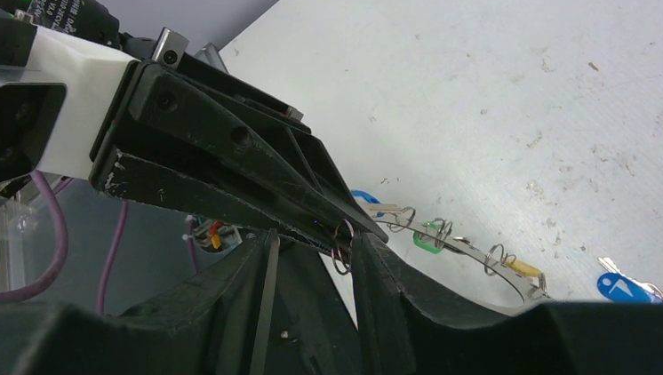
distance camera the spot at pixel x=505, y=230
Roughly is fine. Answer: 38 centimeters.
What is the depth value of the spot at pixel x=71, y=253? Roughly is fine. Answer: 62 centimeters.
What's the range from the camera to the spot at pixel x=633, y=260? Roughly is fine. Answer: 33 centimeters.
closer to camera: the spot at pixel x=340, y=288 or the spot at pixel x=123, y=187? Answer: The spot at pixel x=123, y=187.
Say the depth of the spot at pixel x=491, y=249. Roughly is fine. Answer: 37 centimeters.
